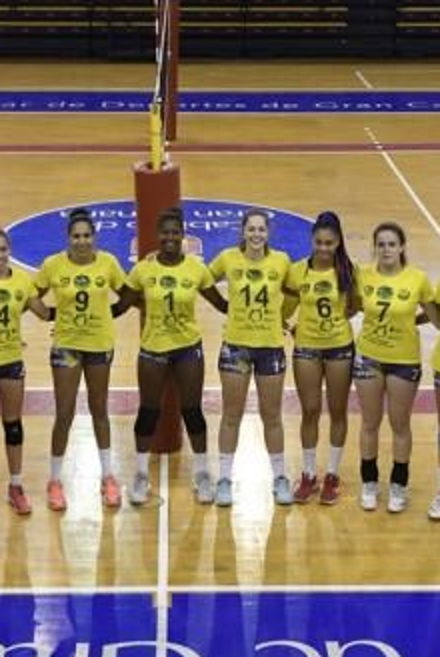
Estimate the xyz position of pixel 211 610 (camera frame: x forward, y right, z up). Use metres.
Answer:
(6.29, -0.05, -1.38)

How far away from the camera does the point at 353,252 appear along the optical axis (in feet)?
38.1

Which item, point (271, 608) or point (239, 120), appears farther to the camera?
point (239, 120)

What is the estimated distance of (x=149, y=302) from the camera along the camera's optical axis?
7.03 meters

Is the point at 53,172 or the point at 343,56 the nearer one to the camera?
the point at 53,172

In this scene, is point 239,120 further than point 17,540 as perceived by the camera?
Yes

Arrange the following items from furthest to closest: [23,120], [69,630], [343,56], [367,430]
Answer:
[343,56]
[23,120]
[367,430]
[69,630]

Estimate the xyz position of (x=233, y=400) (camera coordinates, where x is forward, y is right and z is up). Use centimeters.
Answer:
(717, 7, -40)

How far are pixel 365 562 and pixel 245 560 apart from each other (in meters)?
0.63

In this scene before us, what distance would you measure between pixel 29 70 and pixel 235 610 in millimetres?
16974

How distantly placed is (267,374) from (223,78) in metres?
14.8

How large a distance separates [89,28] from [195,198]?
10.5m

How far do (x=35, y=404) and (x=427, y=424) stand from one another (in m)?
2.70

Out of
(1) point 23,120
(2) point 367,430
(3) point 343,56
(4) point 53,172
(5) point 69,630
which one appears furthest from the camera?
(3) point 343,56

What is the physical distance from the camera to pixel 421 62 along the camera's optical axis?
22.9 meters

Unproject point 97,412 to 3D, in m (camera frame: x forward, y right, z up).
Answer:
(7.22, -0.70, -0.48)

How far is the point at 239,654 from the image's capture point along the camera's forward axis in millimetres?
5944

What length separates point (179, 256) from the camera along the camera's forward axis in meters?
7.06

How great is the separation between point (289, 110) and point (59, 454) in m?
12.0

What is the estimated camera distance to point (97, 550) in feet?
22.5

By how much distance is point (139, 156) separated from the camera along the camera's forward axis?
15.4 m

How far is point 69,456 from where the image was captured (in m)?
8.01

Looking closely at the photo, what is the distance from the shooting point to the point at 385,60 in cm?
2315
